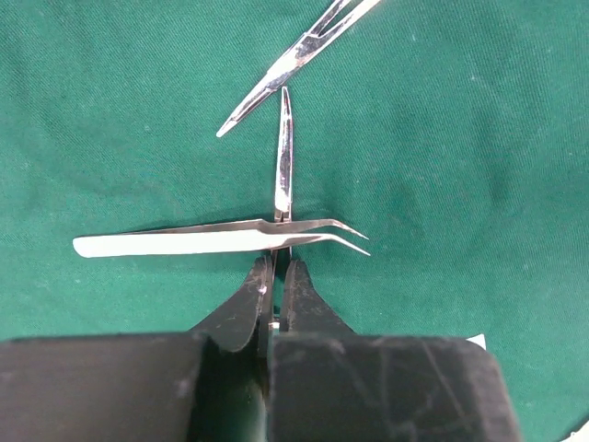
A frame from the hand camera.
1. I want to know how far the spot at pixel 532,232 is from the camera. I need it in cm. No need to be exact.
14
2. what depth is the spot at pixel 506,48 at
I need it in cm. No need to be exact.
11
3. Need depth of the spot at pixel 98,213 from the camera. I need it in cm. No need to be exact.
14
